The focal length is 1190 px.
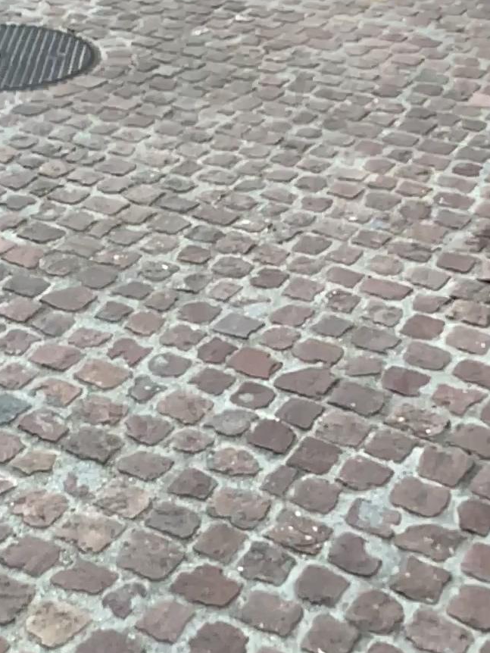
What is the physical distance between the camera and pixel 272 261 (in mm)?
2939

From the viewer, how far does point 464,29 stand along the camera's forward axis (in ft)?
15.3

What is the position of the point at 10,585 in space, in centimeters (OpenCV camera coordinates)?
(-38, 43, 193)

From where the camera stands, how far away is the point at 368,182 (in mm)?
3376

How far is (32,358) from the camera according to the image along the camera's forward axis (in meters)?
2.51

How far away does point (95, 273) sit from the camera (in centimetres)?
284

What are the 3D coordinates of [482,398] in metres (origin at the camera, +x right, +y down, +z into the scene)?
(0.48, 0.15, 2.49)

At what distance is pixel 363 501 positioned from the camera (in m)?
2.19

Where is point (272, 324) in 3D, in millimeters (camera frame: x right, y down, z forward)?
(59, -4, 2689)

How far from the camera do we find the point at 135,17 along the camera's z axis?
454 cm

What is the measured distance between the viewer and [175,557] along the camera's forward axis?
202cm

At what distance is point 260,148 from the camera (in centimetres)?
355
